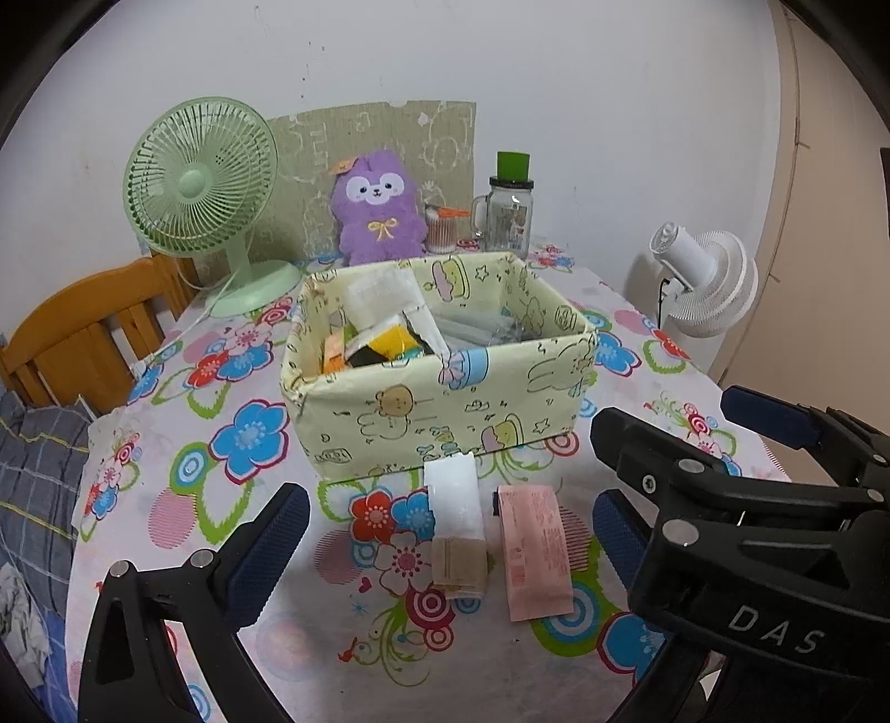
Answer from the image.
### What's the white packet seen at (456, 500)'s width?
3.1 centimeters

### Which of the two, the white packet seen at (456, 500) or the purple plush toy, is further from the camera?
the purple plush toy

### How far is the pale yellow box from me, looking through this camera?
19.8 centimeters

### How far are the purple plush toy seen at (378, 211) and the flowered table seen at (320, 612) from each other?
49.1 centimeters

